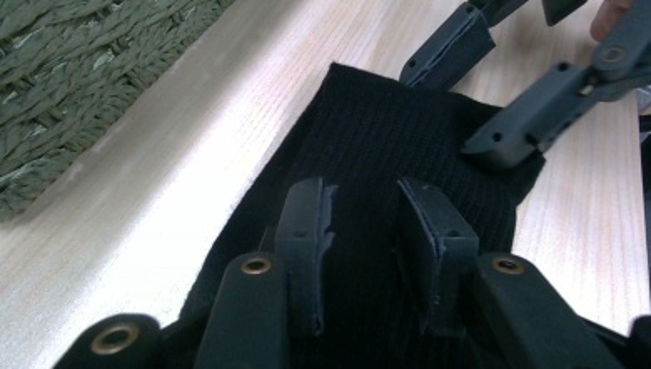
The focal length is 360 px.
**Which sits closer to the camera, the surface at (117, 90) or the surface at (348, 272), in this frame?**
I'd say the surface at (348, 272).

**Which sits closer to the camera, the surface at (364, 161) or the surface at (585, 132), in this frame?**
I'd say the surface at (364, 161).

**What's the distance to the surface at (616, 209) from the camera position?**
Close to 15 cm.

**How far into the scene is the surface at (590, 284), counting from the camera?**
I'd say 13 cm.

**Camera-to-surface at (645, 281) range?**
14 cm or so.

